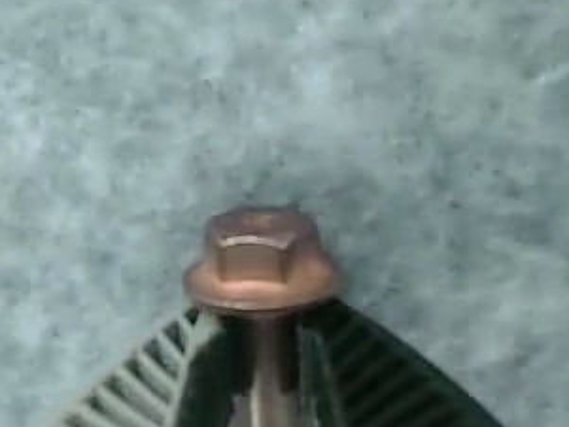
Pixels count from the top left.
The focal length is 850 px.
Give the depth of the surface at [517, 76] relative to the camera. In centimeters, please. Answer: Roughly 11.2 cm.
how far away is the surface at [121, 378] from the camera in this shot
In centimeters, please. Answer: 10.4 cm from the camera.
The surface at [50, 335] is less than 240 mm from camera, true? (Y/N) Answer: Y.
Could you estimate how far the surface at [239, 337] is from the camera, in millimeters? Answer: Somewhere near 115 mm.
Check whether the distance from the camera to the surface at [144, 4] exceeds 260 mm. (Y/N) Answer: N.
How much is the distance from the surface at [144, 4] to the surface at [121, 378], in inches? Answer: It comes to 1.9 in.
